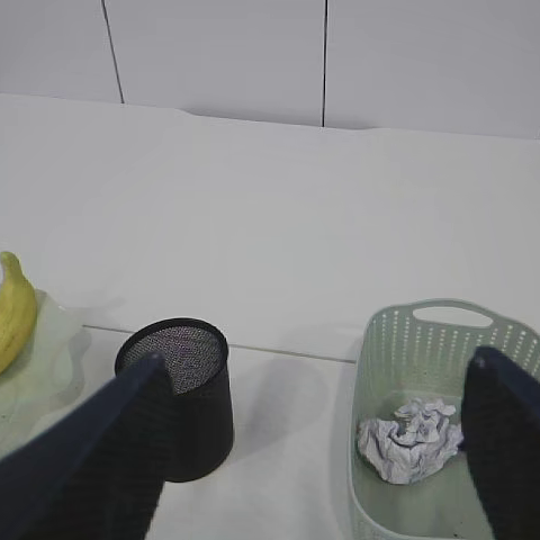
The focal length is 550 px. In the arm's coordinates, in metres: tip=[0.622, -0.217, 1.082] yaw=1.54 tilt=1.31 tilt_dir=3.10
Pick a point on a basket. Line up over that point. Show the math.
Basket: at (452, 326)
Spot straight below the gripper: below the image
Gap right in the image ≈ 0.133 m
Gap up in the image ≈ 0.253 m
Image right, in the arm's axes = (cos(yaw), sin(yaw)) = (cos(1.54), sin(1.54)) = (0.031, 1.000)
Image up, in the arm's axes = (-sin(yaw), cos(yaw)) = (-1.000, 0.031)
Move = gap right * image right + gap up * image up = 0.133 * (0.031, 1.000) + 0.253 * (-1.000, 0.031) = (-0.249, 0.141) m
Goal = tip + move = (0.622, -0.217) + (-0.249, 0.141) = (0.373, -0.076) m
Distance to move = sqrt((-0.249)^2 + 0.141^2) = 0.286 m
Already lined up (within 0.02 m)? 0.286 >= 0.02, so no
